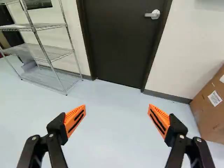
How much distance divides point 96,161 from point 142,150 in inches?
16.93

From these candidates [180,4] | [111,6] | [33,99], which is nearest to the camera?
[180,4]

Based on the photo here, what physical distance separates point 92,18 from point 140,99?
1.249 m

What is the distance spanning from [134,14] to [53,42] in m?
1.266

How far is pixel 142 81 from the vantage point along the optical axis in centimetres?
130.7

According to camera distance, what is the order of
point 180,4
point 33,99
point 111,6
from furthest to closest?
1. point 33,99
2. point 111,6
3. point 180,4

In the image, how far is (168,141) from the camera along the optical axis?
114 millimetres

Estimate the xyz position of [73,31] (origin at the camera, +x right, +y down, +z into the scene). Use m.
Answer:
(-0.561, -0.768, 1.122)

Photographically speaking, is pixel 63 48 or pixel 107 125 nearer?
pixel 107 125

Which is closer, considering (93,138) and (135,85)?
(93,138)

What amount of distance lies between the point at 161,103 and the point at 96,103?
940mm

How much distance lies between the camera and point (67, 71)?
5.542ft

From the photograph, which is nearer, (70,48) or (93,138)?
(93,138)

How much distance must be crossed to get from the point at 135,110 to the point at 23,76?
2.259 metres

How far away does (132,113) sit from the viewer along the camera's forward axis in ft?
3.520

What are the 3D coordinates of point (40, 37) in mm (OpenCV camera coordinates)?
(-1208, -830, 1326)

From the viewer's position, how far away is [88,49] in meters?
1.226

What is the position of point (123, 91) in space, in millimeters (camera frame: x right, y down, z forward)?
(138, 54, 1377)

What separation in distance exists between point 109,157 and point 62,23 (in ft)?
5.478

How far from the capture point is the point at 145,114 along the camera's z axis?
1.060 m

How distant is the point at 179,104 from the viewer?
1.181 m

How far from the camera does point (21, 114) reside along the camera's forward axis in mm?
1040

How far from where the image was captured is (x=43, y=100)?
121.6cm
